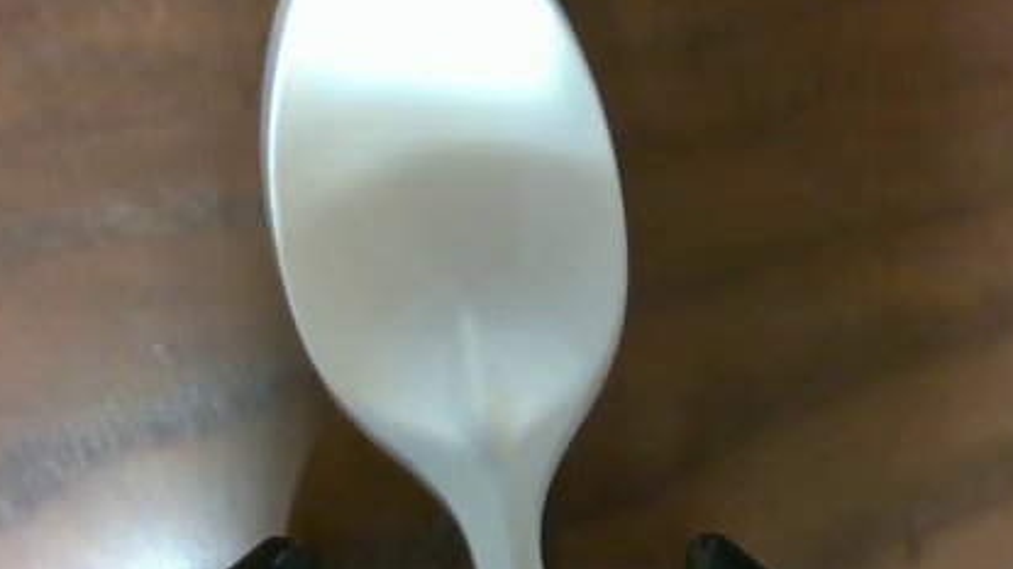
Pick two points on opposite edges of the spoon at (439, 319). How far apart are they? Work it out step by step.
Real span ~ 3.7 cm
Edges: (304, 339), (623, 293)
Span in pixels = sqrt((623 - 304)**2 + (339 - 293)**2) = 322 px
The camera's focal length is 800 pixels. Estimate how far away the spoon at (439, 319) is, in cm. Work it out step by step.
Distance = focal length * real span / span in pixels = 800 * 3.7 / 322 = 9.2 cm
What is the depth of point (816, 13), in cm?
9.7
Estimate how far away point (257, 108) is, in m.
0.10
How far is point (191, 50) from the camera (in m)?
0.09
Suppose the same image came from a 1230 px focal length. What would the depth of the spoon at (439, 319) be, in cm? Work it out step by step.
Distance = focal length * real span / span in pixels = 1230 * 3.7 / 322 = 14.1 cm
